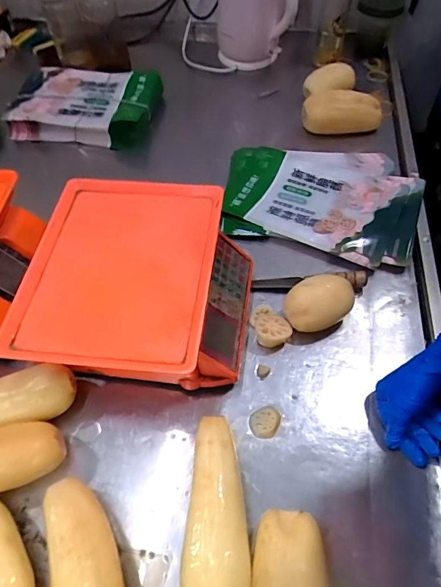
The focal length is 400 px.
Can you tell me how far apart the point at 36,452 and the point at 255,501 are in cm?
26.4

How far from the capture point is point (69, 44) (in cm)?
87.8

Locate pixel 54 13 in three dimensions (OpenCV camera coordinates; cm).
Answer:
(-31.8, -53.3, 81.0)

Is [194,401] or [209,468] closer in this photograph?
[209,468]

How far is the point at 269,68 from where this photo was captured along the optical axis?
88.8 cm

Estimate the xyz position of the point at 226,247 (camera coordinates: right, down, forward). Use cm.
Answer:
(0.9, -6.6, 59.6)

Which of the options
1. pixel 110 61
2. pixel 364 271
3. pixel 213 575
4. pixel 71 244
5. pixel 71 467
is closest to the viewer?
pixel 213 575

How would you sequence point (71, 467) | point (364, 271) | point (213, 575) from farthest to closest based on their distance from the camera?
point (364, 271) > point (71, 467) > point (213, 575)

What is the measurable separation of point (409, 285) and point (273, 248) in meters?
0.221

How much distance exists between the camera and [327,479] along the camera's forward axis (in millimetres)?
484

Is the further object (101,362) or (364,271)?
(364,271)

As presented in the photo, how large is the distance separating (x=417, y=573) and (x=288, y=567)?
158 millimetres

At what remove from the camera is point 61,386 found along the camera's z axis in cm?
50.4

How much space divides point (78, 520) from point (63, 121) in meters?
0.706

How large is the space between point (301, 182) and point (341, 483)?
502 mm

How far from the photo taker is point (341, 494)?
1.556 ft

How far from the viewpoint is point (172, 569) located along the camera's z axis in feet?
1.414

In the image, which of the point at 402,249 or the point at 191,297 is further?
the point at 402,249

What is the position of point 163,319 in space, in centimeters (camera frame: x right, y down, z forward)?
(-6.8, 3.2, 48.0)

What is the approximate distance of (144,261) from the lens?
20.53 inches

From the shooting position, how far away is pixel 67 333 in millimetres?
477

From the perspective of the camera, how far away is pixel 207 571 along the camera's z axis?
14.90 inches

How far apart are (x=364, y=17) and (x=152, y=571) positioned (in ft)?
3.230
